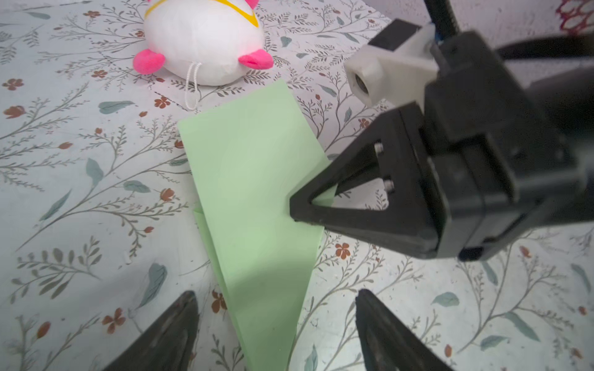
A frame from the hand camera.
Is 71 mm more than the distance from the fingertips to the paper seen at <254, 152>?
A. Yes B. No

B. No

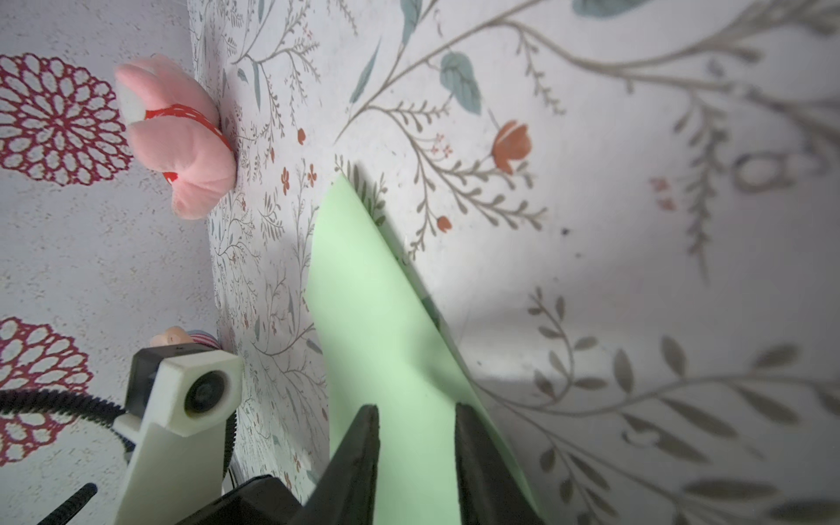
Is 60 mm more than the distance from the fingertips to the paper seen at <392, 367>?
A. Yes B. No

A. Yes

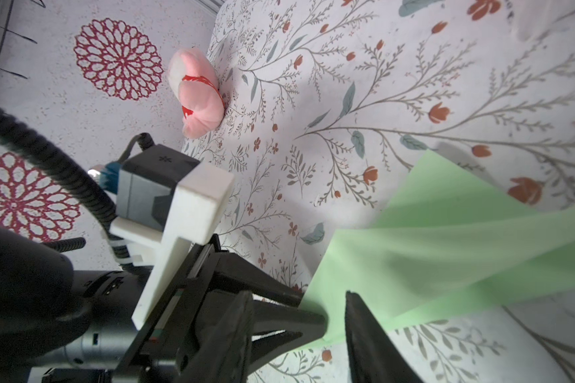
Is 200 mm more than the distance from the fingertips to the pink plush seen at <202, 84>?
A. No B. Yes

A. No

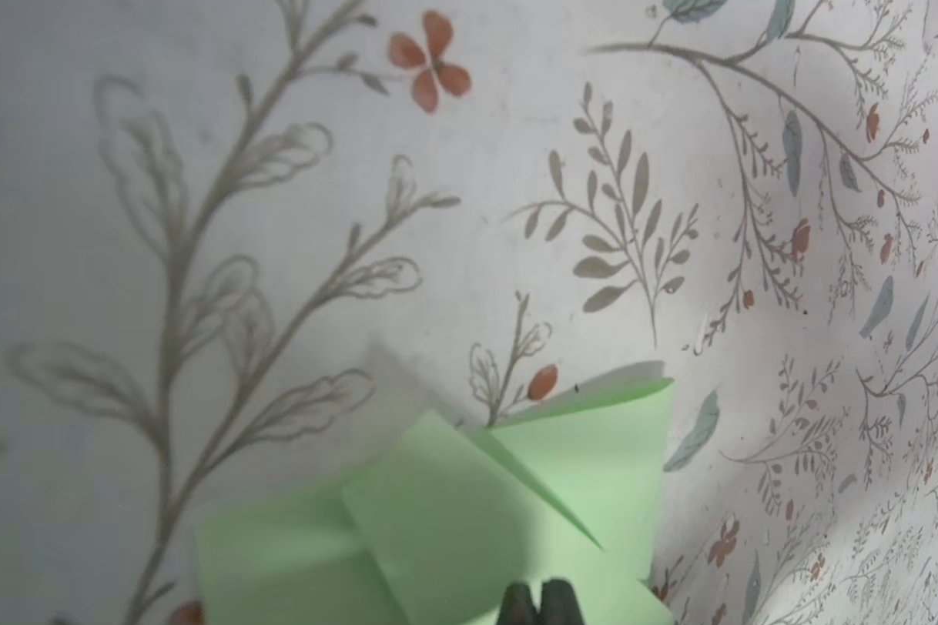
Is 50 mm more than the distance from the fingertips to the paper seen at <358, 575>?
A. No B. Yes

B. Yes

